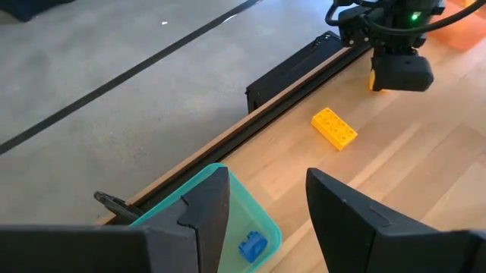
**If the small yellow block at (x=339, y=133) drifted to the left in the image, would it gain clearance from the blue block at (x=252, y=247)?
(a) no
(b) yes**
a

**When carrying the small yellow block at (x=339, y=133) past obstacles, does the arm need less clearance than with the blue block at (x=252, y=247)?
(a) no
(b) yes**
a

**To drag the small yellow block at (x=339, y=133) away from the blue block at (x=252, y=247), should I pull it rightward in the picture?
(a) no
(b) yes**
b

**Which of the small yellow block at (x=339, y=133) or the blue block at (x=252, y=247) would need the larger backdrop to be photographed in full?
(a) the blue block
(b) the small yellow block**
b

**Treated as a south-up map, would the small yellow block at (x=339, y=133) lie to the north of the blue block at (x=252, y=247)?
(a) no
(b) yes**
a

